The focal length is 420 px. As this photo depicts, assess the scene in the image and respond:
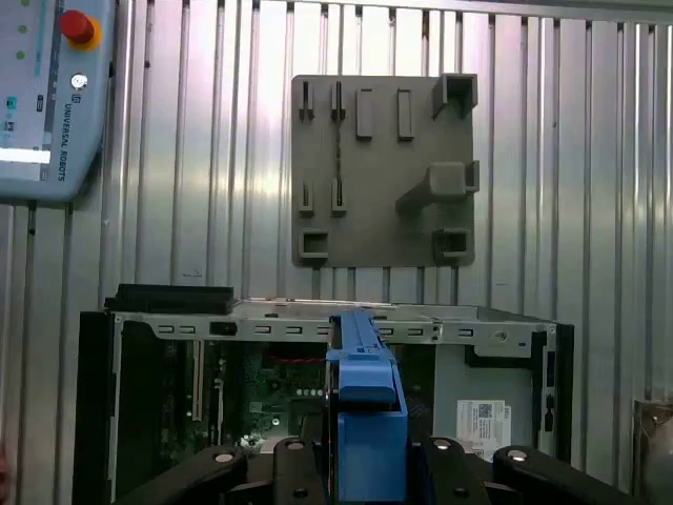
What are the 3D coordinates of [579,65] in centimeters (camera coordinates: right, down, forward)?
(29.9, -23.2, 50.0)

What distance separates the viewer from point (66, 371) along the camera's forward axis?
0.46m

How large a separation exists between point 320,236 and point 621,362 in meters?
0.39

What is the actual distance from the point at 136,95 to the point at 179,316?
1.012ft

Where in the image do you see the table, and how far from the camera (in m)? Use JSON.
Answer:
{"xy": [178, 157], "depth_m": 0.477}

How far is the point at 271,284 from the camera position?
0.48m

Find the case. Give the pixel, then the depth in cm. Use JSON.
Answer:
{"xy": [263, 316], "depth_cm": 31.4}

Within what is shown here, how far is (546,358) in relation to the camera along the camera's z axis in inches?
12.38

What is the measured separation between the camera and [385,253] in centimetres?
47.4

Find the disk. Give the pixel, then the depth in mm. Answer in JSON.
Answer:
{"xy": [364, 380], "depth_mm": 130}

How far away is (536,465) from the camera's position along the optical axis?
102 millimetres

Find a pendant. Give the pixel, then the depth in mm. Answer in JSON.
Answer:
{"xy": [43, 105], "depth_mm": 435}

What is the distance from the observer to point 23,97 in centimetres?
43.5

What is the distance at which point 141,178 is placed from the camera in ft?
1.55

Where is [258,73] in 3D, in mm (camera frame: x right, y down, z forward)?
(-88, -213, 482)

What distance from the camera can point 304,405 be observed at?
0.45 metres

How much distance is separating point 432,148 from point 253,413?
1.170 ft

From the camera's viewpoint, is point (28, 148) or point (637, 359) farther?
point (637, 359)

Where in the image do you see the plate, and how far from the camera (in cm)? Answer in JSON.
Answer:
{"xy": [368, 221], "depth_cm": 47.3}

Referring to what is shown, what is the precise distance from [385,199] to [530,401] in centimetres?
25.2

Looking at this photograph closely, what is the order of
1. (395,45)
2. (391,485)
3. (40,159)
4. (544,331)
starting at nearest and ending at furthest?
(391,485), (544,331), (40,159), (395,45)
